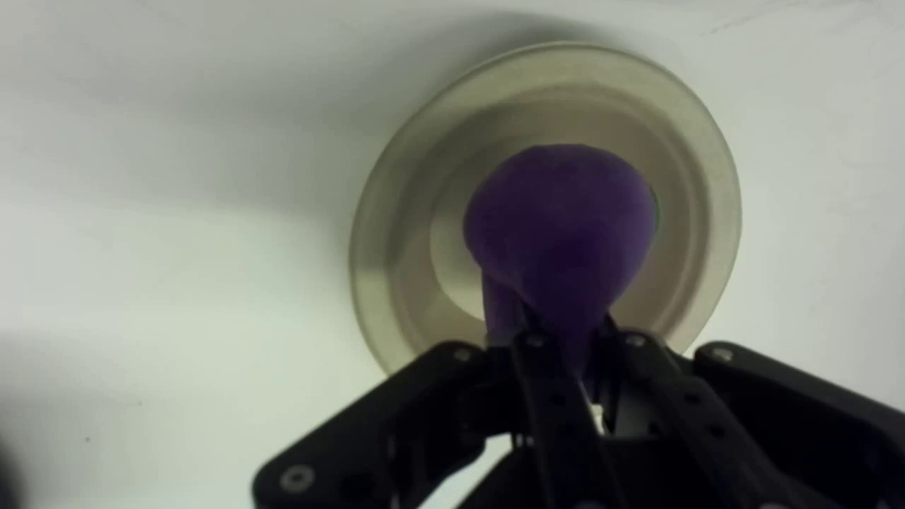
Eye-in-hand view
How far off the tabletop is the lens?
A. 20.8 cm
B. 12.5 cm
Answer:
A.
